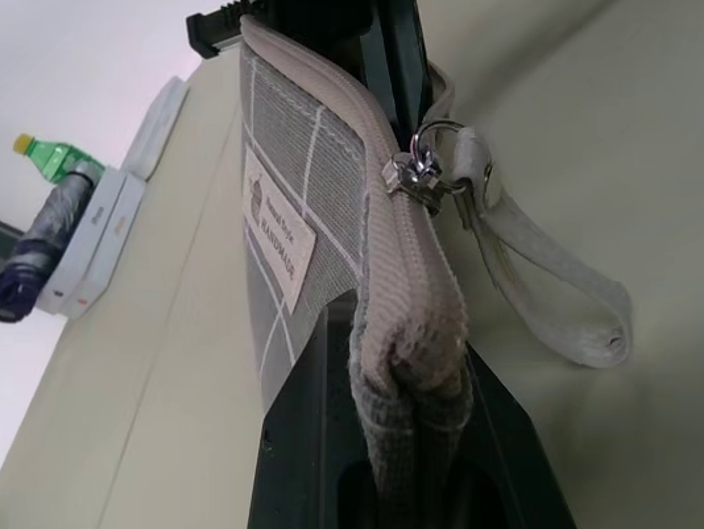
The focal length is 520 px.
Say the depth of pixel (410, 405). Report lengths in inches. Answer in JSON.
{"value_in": 2.4}

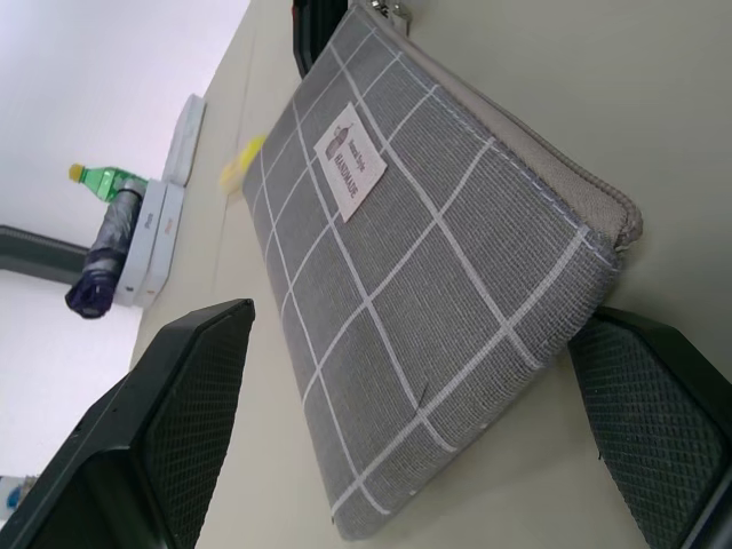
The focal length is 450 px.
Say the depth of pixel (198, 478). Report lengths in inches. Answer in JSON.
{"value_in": 2.8}

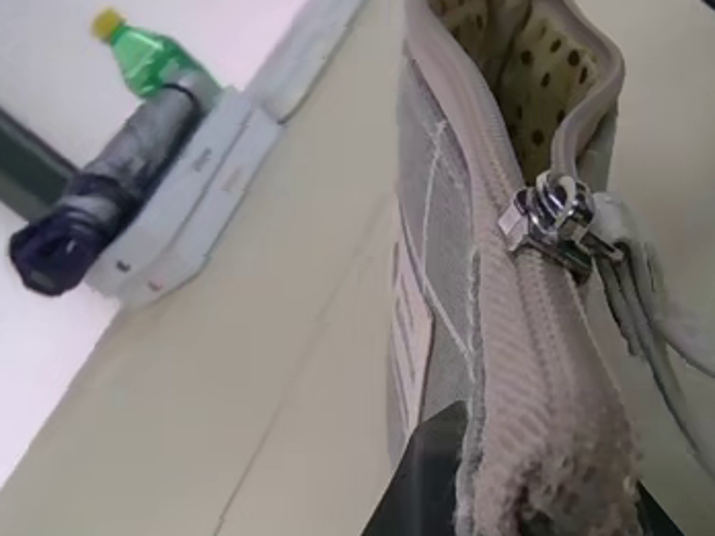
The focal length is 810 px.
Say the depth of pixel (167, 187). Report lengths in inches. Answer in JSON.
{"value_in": 22.8}

